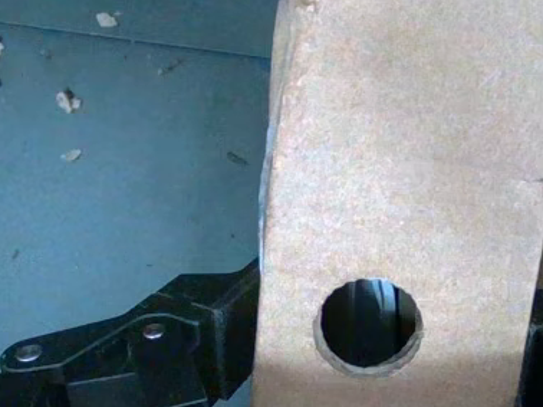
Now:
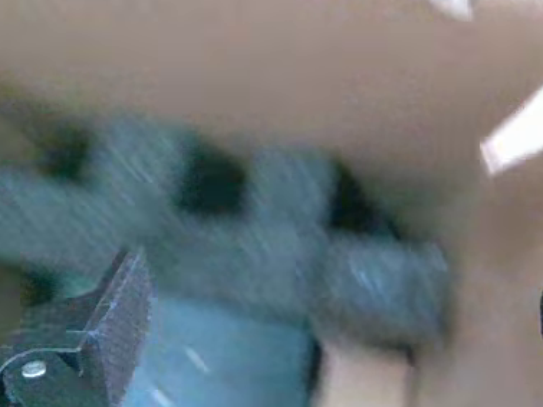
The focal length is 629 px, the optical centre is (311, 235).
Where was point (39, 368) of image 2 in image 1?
on the gripper
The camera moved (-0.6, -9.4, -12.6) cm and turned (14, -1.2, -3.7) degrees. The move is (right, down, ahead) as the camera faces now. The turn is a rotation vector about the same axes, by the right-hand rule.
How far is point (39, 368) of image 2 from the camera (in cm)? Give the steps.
Same point in image 1: it moves with the camera, so can't triangulate
Estimated depth ≈ 10.1 cm
